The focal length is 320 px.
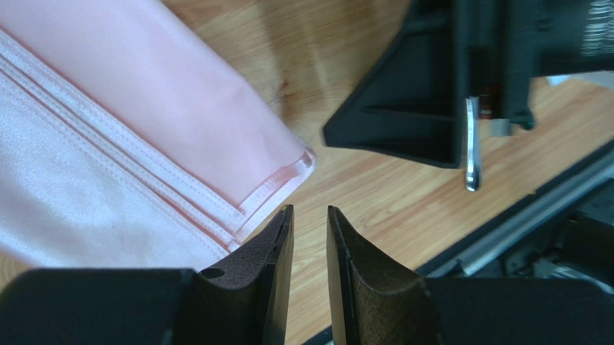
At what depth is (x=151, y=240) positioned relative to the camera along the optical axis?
0.683ft

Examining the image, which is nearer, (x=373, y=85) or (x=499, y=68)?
(x=499, y=68)

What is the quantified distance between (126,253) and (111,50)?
0.406ft

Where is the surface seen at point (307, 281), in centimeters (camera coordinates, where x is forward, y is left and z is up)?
(26.2, 0.0, -9.1)

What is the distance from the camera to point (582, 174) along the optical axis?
0.37 meters

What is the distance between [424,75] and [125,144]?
17.1 centimetres

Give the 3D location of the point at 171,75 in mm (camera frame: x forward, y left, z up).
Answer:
(189, 81, 58)

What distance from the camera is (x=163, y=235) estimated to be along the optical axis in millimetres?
210

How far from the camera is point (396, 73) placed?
148 mm

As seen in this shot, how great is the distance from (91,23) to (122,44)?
0.055 feet

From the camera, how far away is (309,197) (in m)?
0.24

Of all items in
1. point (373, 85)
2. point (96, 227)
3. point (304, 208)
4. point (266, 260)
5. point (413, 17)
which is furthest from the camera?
point (304, 208)

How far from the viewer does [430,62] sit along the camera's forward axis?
139mm

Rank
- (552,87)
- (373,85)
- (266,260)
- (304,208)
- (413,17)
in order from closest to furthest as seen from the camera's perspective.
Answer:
(266,260)
(413,17)
(373,85)
(304,208)
(552,87)

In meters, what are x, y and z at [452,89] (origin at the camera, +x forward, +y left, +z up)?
(0.141, -0.066, 0.038)

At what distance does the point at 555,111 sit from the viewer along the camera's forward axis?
1.069 feet

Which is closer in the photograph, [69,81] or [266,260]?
[266,260]

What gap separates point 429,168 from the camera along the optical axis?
28.1 centimetres

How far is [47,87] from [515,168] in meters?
0.39

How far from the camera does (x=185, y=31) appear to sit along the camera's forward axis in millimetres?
186

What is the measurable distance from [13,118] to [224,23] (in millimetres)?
125

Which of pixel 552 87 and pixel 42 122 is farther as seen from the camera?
pixel 552 87

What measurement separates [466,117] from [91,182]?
0.21 metres
